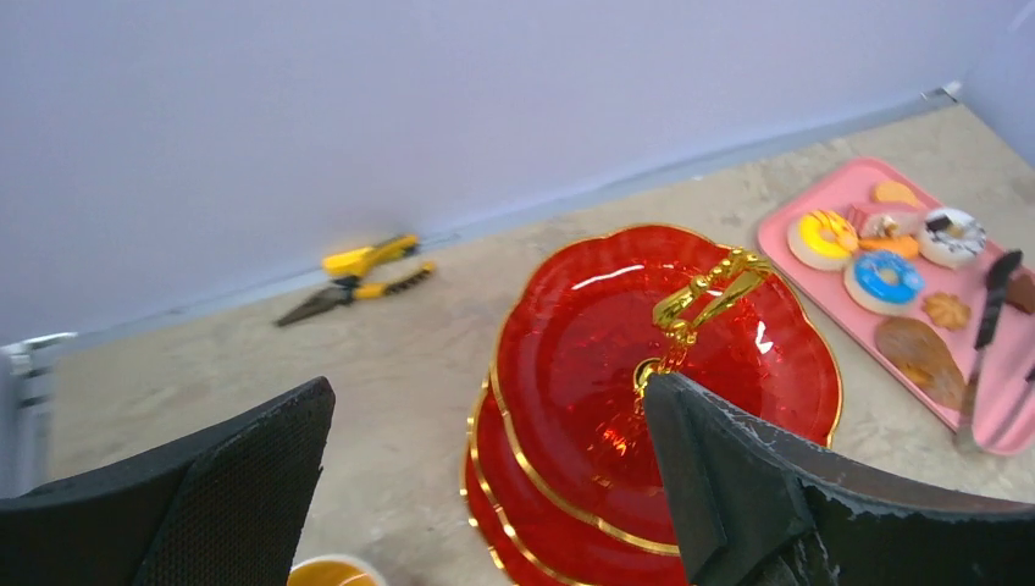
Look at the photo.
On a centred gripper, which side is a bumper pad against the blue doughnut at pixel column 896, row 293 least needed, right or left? Left.
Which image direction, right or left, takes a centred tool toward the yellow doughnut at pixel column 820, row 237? Right.
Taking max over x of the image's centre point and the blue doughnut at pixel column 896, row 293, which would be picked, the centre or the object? The object.
